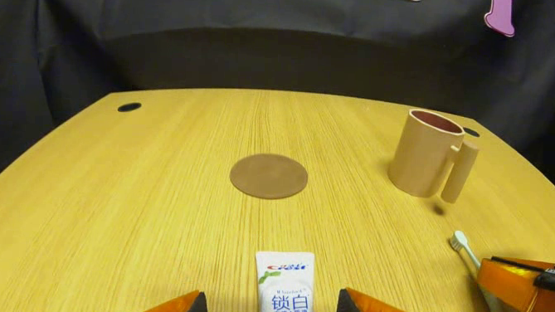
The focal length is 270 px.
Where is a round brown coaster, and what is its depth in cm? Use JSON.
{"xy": [269, 177], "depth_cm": 30.5}
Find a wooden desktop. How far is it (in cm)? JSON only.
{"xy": [120, 217], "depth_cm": 23.2}
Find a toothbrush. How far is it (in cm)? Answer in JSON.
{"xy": [467, 255], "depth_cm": 21.6}
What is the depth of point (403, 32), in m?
0.48
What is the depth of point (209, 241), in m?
0.22
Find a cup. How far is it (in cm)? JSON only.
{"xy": [426, 153], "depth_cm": 25.4}
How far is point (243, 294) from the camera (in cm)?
18.1
